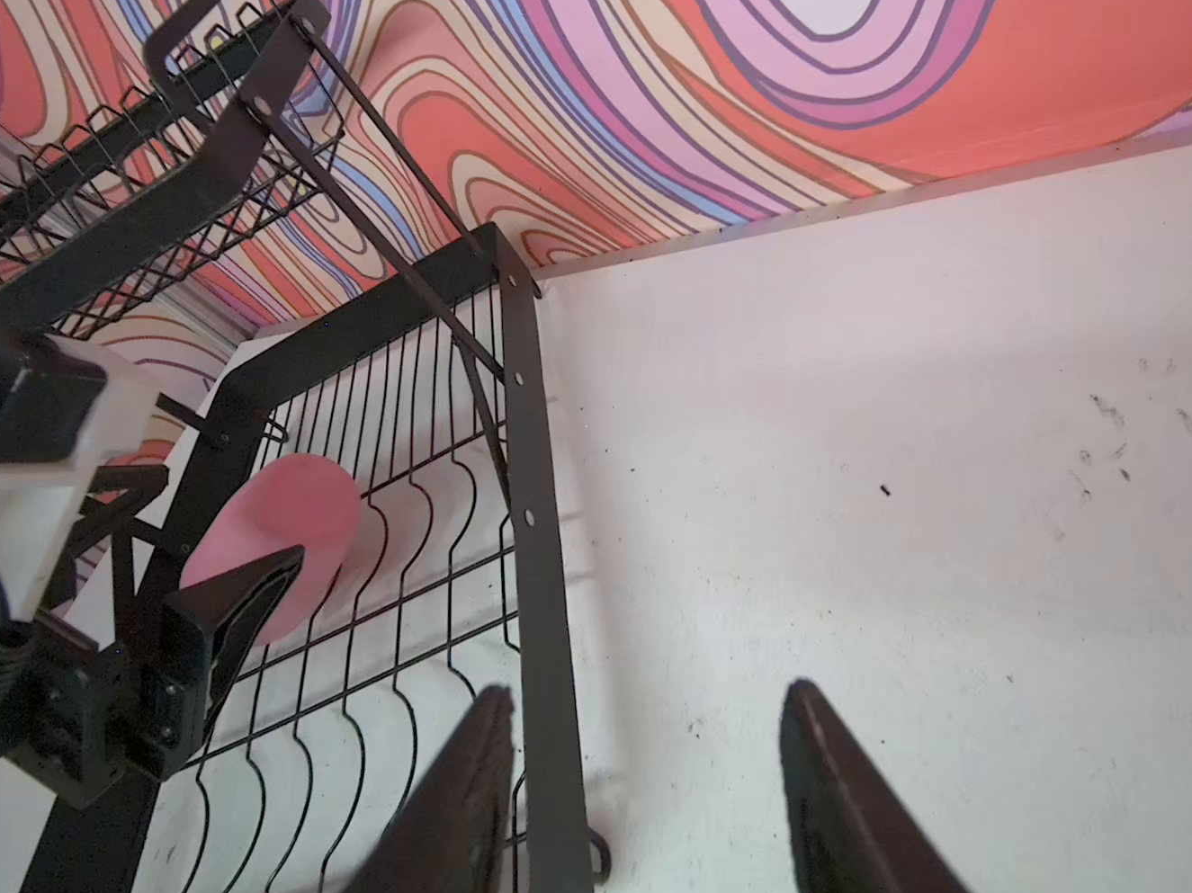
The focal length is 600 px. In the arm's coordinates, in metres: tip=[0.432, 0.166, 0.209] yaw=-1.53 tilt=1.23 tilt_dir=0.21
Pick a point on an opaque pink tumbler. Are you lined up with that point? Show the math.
Opaque pink tumbler: pixel (295, 504)
Spot straight below the gripper: (847, 848)
Offset right in the picture: about -0.257 m
Offset up in the picture: about 0.153 m
Picture right, in the arm's axes = (cos(yaw), sin(yaw)) = (cos(-1.53), sin(-1.53)) = (0.041, -0.999)
Picture up, in the arm's axes = (-sin(yaw), cos(yaw)) = (0.999, 0.041)
Move = offset right * picture right + offset up * picture up = -0.257 * (0.041, -0.999) + 0.153 * (0.999, 0.041) = (0.142, 0.263) m
Goal = tip + move = (0.432, 0.166) + (0.142, 0.263) = (0.574, 0.429) m
Length of the move = sqrt(0.142^2 + 0.263^2) = 0.299 m
Lined up (within 0.02 m)? 0.299 >= 0.02, so no
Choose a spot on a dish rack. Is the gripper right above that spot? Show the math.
Dish rack: pixel (403, 385)
Spot straight below the gripper: (847, 848)
Offset right in the picture: about -0.275 m
Offset up in the picture: about 0.290 m
Picture right, in the arm's axes = (cos(yaw), sin(yaw)) = (cos(-1.53), sin(-1.53)) = (0.041, -0.999)
Picture up, in the arm's axes = (-sin(yaw), cos(yaw)) = (0.999, 0.041)
Move = offset right * picture right + offset up * picture up = -0.275 * (0.041, -0.999) + 0.290 * (0.999, 0.041) = (0.278, 0.287) m
Goal = tip + move = (0.432, 0.166) + (0.278, 0.287) = (0.710, 0.453) m
Length of the move = sqrt(0.278^2 + 0.287^2) = 0.400 m
Lined up (within 0.02 m)? 0.400 >= 0.02, so no
